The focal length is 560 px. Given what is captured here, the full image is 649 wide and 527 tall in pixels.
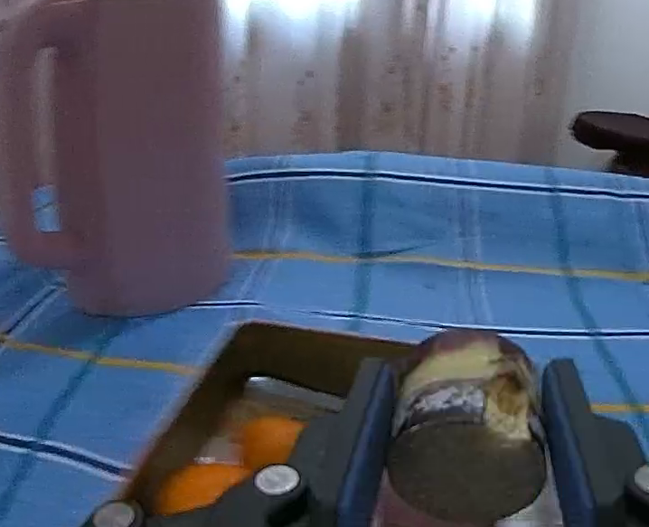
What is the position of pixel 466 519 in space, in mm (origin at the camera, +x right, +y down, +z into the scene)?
(27, 55, 106)

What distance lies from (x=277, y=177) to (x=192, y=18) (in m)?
0.183

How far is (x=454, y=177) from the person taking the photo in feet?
1.477

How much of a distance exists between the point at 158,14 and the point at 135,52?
1.04 inches

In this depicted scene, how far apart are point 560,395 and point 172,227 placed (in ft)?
0.991

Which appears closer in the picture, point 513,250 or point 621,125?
point 513,250

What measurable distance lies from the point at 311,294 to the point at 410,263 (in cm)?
8.3

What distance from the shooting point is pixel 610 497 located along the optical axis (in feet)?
0.225

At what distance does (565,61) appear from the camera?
2.264m

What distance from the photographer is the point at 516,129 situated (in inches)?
83.23

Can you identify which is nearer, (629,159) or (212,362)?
(212,362)

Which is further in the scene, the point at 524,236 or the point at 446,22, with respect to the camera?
the point at 446,22

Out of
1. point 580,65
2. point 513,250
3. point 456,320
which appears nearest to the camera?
point 456,320

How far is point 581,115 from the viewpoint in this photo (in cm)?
200.6

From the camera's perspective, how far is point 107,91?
12.01 inches

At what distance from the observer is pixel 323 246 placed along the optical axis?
441mm

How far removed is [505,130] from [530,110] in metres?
0.214

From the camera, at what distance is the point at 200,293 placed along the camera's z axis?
1.258 feet

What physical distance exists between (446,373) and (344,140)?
1415 millimetres

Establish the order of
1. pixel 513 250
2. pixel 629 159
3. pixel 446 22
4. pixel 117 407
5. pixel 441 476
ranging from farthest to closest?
pixel 629 159, pixel 446 22, pixel 513 250, pixel 117 407, pixel 441 476

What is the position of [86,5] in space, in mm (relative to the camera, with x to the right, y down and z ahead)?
(-146, -141, 274)

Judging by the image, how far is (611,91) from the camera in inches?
89.63

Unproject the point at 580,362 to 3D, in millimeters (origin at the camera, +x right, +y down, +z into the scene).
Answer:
(152, 62, 305)
